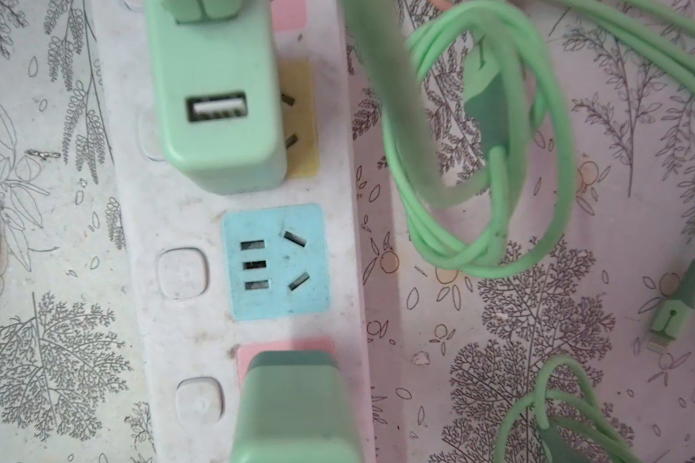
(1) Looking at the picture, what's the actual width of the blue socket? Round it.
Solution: 0.03 m
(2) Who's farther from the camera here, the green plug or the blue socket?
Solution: the blue socket
